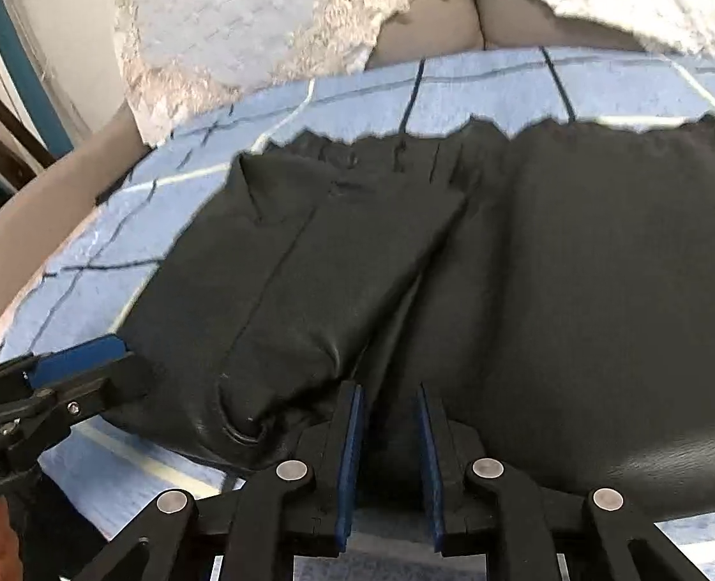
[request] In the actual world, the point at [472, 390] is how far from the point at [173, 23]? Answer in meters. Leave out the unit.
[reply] 0.813
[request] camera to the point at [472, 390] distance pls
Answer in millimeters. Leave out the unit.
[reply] 124
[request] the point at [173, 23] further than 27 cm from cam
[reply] Yes.
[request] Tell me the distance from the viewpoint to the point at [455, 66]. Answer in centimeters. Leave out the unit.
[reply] 43.7
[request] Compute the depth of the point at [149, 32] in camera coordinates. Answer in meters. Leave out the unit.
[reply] 0.602
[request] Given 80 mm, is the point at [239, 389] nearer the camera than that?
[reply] No.
